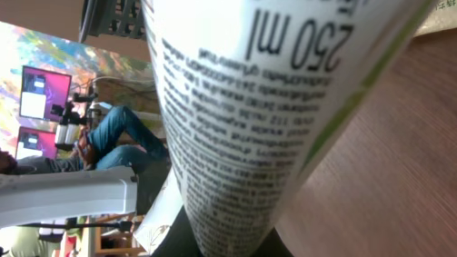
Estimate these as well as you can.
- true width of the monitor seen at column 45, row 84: 0.35 metres.
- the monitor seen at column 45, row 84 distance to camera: 2.39 metres.
